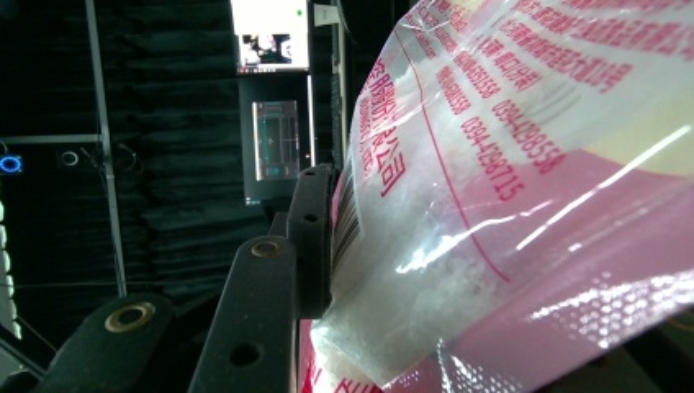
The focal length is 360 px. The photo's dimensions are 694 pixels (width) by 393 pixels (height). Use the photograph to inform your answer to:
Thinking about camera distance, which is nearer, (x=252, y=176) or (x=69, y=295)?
(x=252, y=176)

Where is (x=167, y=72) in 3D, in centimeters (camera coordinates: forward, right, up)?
(182.9, -92.8, 64.2)

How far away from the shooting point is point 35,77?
6.042 feet

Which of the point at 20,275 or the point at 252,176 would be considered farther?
the point at 20,275

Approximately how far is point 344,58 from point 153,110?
1196 mm

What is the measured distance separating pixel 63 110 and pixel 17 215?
2.104 feet

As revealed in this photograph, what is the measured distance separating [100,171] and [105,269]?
1.809 ft

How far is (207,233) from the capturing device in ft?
6.348

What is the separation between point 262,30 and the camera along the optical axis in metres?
1.590

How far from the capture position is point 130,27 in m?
1.806

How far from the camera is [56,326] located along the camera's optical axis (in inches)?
79.69

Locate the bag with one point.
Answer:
(508, 205)

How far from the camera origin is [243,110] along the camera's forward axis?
165.1 cm

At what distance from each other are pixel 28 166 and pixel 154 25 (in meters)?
1.028

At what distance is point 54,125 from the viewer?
73.90 inches

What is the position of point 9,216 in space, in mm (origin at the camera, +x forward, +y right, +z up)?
(1938, -1856, -110)

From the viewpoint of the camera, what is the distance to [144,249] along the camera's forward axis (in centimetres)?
195.5
